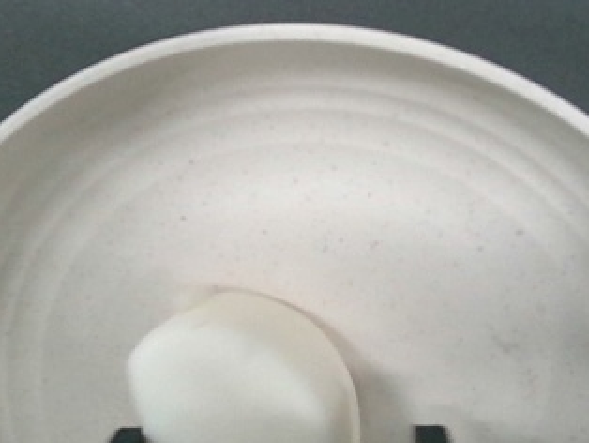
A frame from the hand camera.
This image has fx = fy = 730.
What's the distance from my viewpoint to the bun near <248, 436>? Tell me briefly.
The camera is 0.148 metres from the bun near <248, 436>.
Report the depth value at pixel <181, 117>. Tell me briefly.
0.166 metres, roughly.
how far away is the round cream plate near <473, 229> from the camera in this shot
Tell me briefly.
Roughly 0.165 metres from the viewpoint.
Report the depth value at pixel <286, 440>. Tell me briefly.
0.148 metres, roughly.
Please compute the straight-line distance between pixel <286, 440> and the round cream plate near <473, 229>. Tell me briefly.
Straight line: 0.063 metres.
